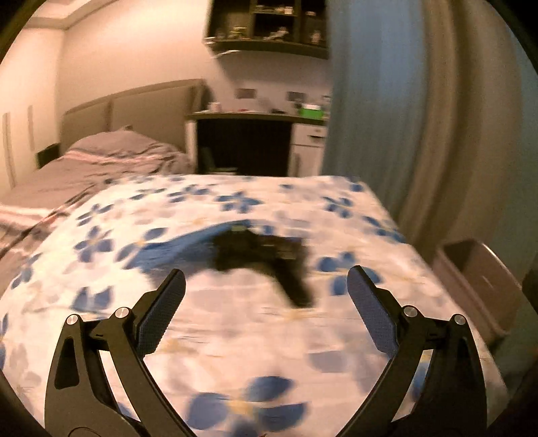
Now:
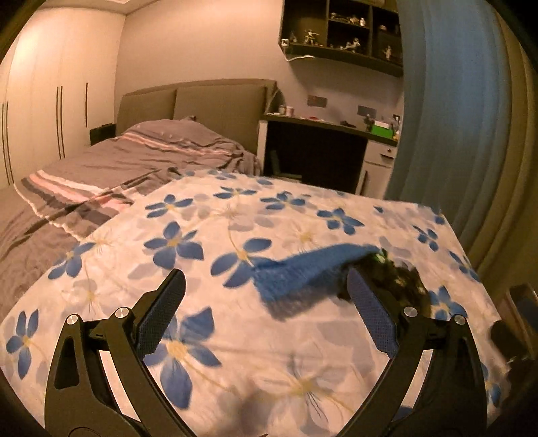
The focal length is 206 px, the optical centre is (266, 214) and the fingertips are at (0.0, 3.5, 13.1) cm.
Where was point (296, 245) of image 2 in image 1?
[186, 230]
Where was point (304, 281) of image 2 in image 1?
[170, 256]
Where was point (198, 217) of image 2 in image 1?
[114, 219]
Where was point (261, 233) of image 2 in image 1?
[159, 223]
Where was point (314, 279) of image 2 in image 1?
[182, 253]
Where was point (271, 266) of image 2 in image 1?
[151, 247]
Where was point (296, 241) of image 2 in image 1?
[188, 226]
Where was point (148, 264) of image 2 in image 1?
[75, 262]
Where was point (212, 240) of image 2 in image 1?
[120, 236]
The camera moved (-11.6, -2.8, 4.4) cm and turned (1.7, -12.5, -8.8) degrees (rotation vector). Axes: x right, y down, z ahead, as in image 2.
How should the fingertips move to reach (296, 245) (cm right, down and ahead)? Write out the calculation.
Match in image 1: (186, 230)
Lens distortion: too large to triangulate
Estimated depth ≈ 32.2 cm
Right of the camera ≈ 4.8 cm
Down from the camera ≈ 5.0 cm
From the fingertips = (right, down, depth) - fingertips = (4.8, 5.0, 32.2) - (0.0, 3.5, 13.1) = (4.8, 1.5, 19.1) cm
Between the fingers? no
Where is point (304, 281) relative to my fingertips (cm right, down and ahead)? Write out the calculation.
Match in image 1: (170, 256)
Lens distortion: too large to triangulate
Estimated depth ≈ 21.4 cm
Right of the camera ≈ 4.1 cm
Down from the camera ≈ 7.3 cm
From the fingertips = (right, down, depth) - fingertips = (4.1, 7.3, 21.4) - (0.0, 3.5, 13.1) = (4.1, 3.8, 8.3) cm
Between the fingers? no
